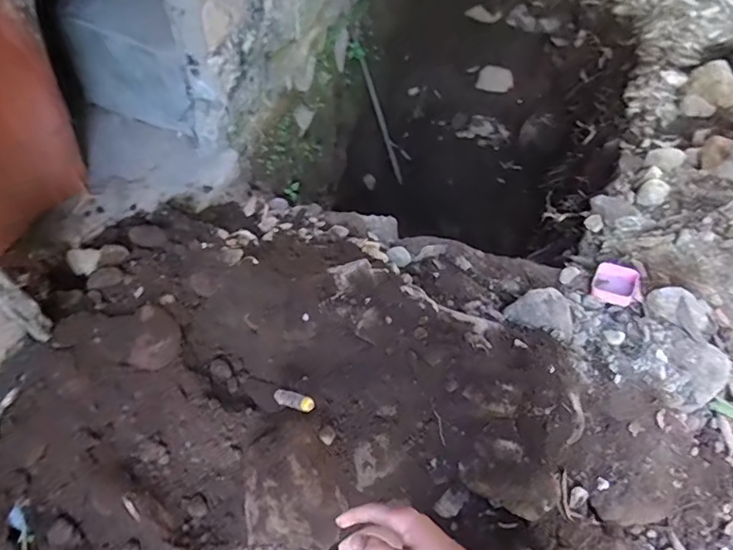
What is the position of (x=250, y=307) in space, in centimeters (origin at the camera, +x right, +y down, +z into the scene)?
(-29.5, 8.3, 129.3)

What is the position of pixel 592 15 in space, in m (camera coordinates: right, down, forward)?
(0.965, -1.107, 2.167)

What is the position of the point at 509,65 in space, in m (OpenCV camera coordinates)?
(0.738, -1.087, 2.633)

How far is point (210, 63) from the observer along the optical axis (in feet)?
4.46

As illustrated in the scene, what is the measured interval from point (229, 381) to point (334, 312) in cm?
32.1

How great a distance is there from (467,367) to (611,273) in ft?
2.08

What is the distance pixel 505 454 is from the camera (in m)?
1.17

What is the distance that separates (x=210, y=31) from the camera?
129.4 cm

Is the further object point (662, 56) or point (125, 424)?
point (662, 56)

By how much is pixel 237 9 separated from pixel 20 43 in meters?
0.54

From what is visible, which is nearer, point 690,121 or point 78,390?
point 78,390

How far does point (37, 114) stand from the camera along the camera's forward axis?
1199mm

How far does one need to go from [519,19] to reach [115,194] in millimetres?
2002

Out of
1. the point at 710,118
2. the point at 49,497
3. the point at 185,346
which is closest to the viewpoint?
the point at 49,497

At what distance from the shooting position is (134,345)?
3.774ft

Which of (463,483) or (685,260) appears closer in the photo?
(463,483)

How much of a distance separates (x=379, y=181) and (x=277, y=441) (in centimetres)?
176.6

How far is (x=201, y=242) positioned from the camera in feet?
4.34

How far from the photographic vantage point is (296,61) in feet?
5.93

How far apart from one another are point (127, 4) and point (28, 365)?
1.00 m

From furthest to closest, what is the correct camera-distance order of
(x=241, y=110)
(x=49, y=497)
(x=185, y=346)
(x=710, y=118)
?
(x=710, y=118)
(x=241, y=110)
(x=185, y=346)
(x=49, y=497)

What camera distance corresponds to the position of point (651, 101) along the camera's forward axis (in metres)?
2.03

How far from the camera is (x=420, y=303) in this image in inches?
50.29
